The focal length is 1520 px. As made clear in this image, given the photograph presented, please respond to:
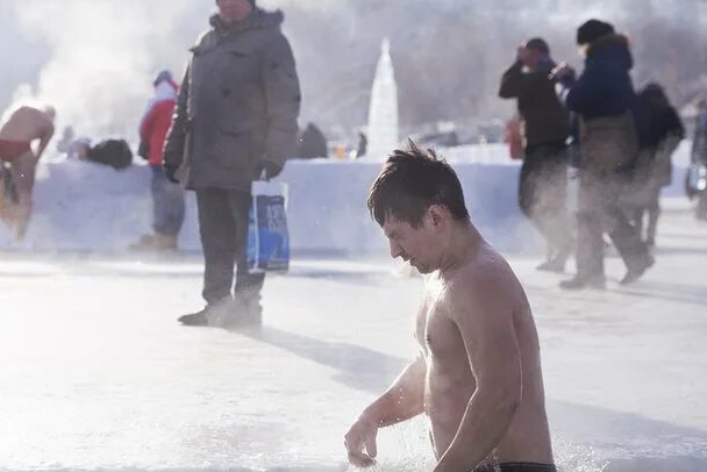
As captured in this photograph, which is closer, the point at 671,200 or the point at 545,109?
the point at 545,109

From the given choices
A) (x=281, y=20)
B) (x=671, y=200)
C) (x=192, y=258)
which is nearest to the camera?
(x=281, y=20)

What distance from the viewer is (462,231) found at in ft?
10.5

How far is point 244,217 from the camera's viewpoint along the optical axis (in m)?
7.69

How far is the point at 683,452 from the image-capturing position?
4.11m

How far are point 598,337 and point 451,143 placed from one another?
49329 millimetres

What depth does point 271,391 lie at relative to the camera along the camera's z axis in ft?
17.6

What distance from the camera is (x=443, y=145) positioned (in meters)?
54.7

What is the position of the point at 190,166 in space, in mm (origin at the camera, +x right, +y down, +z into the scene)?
(-822, -348, 7629)

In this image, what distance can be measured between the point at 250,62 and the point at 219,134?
395 millimetres

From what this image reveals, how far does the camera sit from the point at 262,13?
770 centimetres

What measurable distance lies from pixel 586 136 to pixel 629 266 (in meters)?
0.93

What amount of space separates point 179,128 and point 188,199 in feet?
20.8

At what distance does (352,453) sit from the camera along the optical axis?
11.0ft

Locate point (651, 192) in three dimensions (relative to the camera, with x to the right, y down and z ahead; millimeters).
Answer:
(2398, -350, 12211)

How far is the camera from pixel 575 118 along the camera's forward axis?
11017mm

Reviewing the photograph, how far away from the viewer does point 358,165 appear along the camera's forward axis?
1431 cm

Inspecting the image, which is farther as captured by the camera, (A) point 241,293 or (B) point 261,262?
(B) point 261,262

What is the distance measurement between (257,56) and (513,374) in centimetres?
475

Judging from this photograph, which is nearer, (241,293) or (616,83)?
(241,293)

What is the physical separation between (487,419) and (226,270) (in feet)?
15.5

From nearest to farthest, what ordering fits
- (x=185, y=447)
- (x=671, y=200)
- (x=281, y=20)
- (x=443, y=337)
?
(x=443, y=337)
(x=185, y=447)
(x=281, y=20)
(x=671, y=200)

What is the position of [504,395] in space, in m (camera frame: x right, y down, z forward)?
(0.30, 0.32, 3.06)
